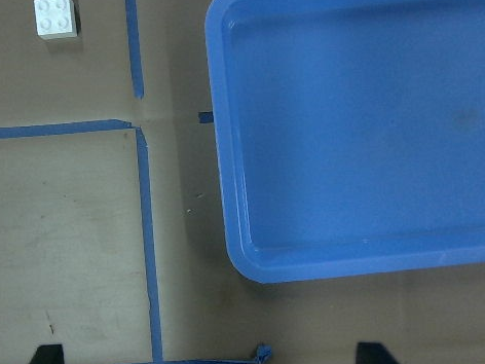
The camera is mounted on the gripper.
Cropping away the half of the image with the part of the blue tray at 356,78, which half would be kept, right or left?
Left.
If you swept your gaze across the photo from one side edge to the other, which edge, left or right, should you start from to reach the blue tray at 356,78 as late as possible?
Left.
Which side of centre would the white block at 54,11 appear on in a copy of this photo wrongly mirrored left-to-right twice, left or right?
Left.
